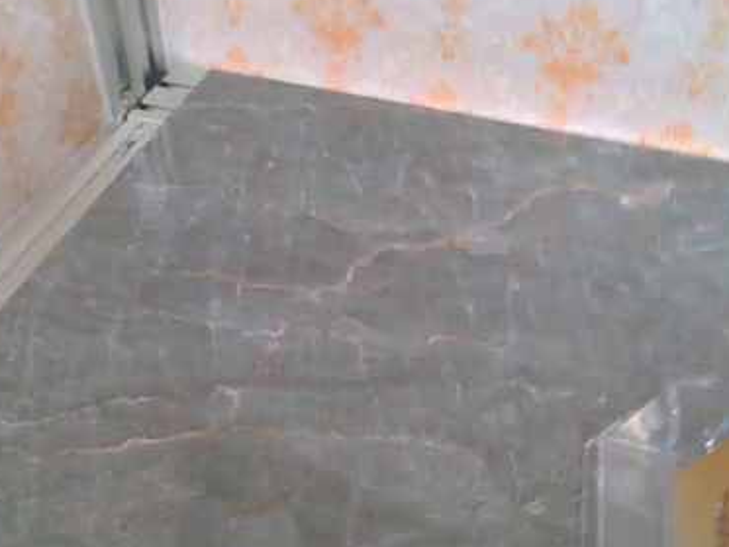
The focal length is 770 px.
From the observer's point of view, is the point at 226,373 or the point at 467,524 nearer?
the point at 467,524

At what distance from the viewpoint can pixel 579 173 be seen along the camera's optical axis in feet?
1.420

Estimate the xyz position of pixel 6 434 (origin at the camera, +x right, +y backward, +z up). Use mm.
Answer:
(-144, -296, -65)

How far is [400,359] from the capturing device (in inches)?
13.04

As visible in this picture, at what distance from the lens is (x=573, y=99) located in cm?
47.4

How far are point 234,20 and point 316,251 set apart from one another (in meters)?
0.211

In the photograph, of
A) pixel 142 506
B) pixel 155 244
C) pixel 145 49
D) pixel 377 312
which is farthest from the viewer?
pixel 145 49

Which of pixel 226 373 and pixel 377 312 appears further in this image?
pixel 377 312

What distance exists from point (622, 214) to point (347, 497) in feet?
0.714

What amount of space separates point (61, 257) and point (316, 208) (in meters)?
0.131

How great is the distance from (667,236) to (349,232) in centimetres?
15.7

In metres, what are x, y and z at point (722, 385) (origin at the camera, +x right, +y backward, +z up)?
(0.147, -0.327, -0.047)

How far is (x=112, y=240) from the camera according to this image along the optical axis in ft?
1.254

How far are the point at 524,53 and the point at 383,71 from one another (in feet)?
0.290

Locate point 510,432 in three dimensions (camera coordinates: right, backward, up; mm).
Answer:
(57, -306, -63)

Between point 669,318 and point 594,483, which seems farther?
point 669,318

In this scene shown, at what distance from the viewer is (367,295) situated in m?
0.359

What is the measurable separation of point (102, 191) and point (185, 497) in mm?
200

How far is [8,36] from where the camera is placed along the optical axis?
1.401 ft

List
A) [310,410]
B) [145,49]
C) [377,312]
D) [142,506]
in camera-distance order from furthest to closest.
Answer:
[145,49] > [377,312] > [310,410] > [142,506]

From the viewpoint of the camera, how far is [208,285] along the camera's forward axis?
0.361 m

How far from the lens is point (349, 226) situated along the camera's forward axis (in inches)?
15.53

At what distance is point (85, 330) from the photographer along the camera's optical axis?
33.8 centimetres
